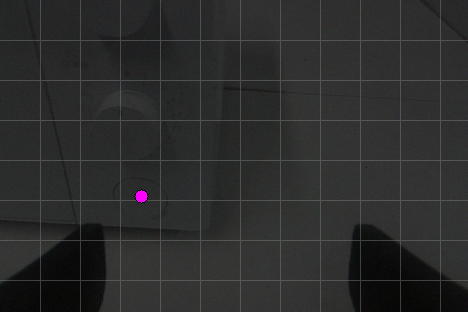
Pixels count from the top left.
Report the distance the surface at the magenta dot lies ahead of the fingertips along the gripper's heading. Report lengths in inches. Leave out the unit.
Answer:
5.9
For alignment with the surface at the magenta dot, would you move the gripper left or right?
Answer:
left
